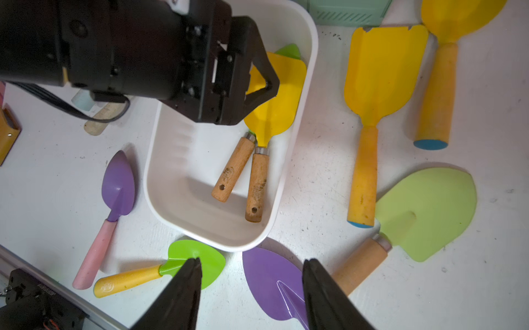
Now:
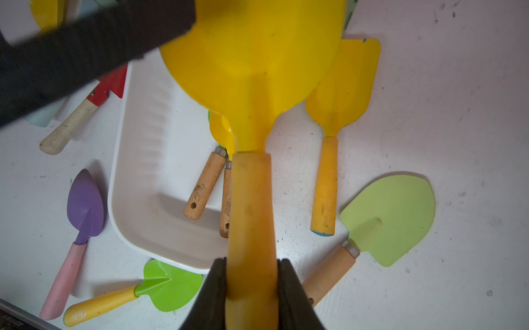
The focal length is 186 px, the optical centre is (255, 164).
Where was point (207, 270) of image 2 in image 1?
[234, 248]
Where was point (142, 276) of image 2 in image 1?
[166, 257]
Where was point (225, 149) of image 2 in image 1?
[254, 135]
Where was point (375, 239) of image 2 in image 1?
[408, 234]
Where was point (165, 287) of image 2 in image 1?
hidden
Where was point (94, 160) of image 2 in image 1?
[128, 144]
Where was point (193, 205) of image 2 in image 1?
[222, 187]
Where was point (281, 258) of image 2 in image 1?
[305, 247]
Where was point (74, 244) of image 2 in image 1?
[106, 221]
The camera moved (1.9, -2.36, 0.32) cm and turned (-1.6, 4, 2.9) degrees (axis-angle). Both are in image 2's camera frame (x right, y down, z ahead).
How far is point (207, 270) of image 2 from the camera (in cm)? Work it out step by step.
In image 1: (234, 248)
Lens distortion: small, but non-square pixels can throw off triangulation
Depth: about 19.0 cm
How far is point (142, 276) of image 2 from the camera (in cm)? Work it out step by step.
In image 1: (166, 257)
Lens distortion: small, but non-square pixels can throw off triangulation
Depth: about 27.7 cm
